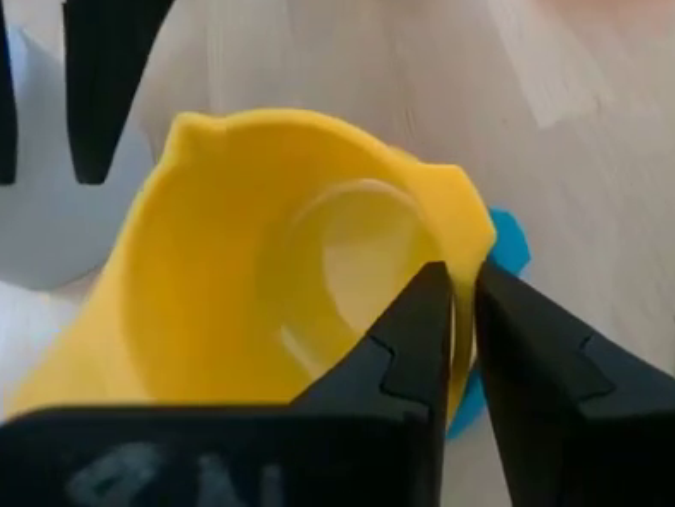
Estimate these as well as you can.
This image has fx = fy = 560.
**How far forward is the white pot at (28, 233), measured from the fingertips along where the gripper points? In cm, please.**
10.0 cm.

**How far should the hand move laterally to line up with the white pot? In cm, please.**
Left 16.4 cm.

